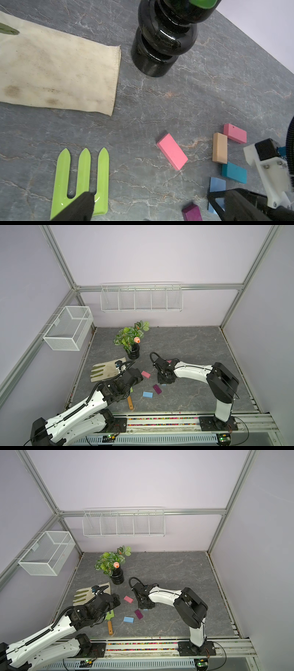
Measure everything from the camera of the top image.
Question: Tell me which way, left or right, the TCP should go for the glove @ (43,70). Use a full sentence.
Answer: To center on the glove @ (43,70), the arm must translate left.

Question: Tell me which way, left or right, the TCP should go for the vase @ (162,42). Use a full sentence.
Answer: To center on the vase @ (162,42), the arm must translate right.

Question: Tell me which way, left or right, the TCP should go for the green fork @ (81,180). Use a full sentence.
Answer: To center on the green fork @ (81,180), the arm must translate left.

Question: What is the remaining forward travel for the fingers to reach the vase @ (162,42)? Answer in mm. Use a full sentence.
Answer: Moving straight along its axis, the tool tip reaches the level of the vase @ (162,42) after 176 mm.

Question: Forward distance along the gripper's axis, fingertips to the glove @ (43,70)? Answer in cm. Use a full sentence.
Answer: Along where the gripper points, the separation between its tips and the glove @ (43,70) is 15.6 cm.

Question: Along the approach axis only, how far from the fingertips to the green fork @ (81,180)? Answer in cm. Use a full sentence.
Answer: Counting only the direction the gripper points, the green fork @ (81,180) is ahead of the jaw tips by 7.9 cm.

